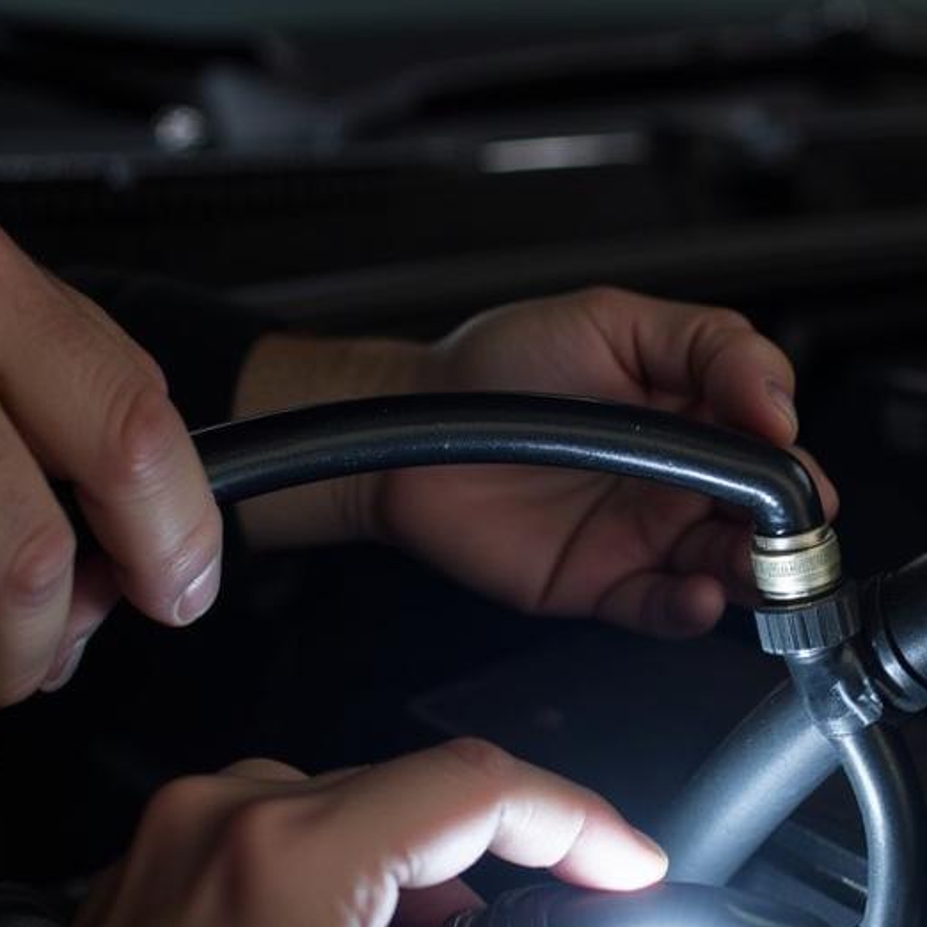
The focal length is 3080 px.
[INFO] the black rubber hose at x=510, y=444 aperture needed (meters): 0.02
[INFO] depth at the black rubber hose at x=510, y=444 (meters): 0.86
